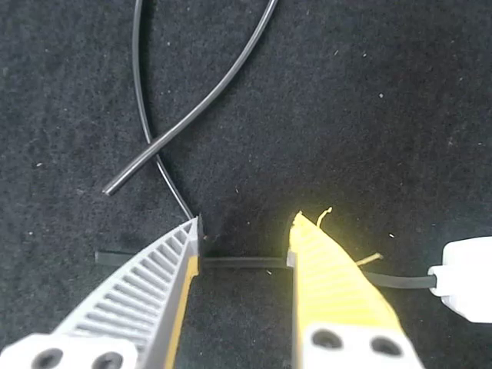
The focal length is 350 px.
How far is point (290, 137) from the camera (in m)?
0.14
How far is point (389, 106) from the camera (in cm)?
14.3
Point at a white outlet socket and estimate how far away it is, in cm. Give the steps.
Location: (468, 289)
Edge pixels: (459, 241), (459, 314)
Apparent size = 314 − 241 = 73 px
True size ≈ 2.9 cm
Depth = focal length × true size / apparent size = 350 × 2.9 / 73 = 13.9 cm
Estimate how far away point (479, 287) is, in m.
0.13
